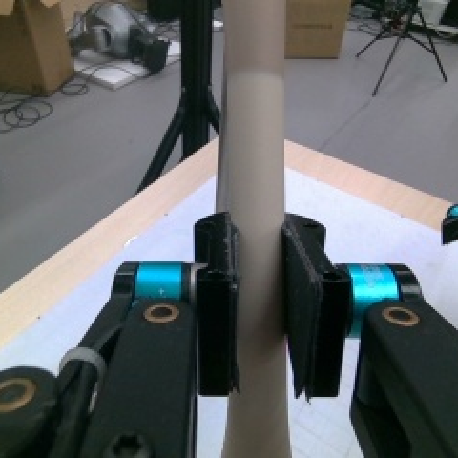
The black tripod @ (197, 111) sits 139.2 cm from the camera.
